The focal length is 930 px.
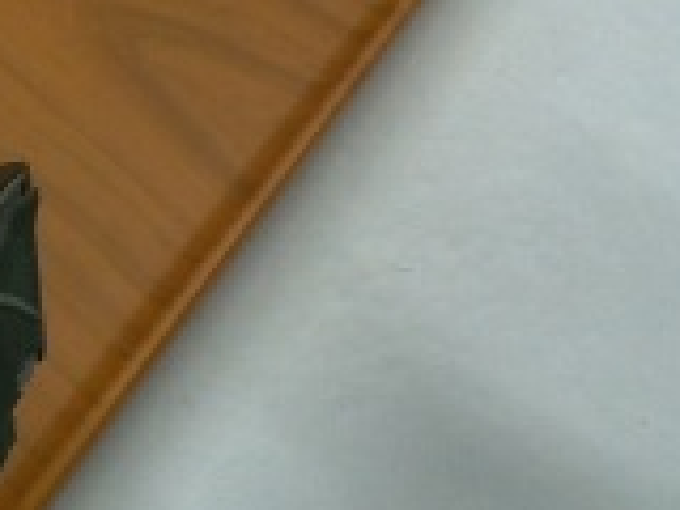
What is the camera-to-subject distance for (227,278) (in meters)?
0.150

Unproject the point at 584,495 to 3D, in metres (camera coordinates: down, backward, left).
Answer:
(0.035, -0.142, -0.036)

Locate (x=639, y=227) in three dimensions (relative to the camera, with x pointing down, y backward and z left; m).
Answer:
(-0.005, -0.159, -0.051)

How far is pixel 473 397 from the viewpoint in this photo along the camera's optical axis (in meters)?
0.146

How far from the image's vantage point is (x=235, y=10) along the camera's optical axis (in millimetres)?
165

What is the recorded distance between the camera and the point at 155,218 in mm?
149

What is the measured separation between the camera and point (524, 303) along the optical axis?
152 millimetres

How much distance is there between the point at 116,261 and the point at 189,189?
1.7 cm

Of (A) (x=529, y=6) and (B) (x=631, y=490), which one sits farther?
(A) (x=529, y=6)

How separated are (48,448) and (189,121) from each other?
0.058 meters

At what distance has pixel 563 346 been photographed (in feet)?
0.493

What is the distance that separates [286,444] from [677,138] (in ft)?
0.287

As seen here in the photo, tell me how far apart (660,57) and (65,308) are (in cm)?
11.6

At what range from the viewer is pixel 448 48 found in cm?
16.9

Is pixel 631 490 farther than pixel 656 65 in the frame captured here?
No

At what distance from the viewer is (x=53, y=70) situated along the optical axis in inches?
6.20

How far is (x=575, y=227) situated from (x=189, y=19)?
77mm

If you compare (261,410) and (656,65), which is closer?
(261,410)

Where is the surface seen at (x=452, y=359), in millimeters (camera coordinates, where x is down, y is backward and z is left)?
(16, -148, -17)

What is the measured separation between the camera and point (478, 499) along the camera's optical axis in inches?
5.53
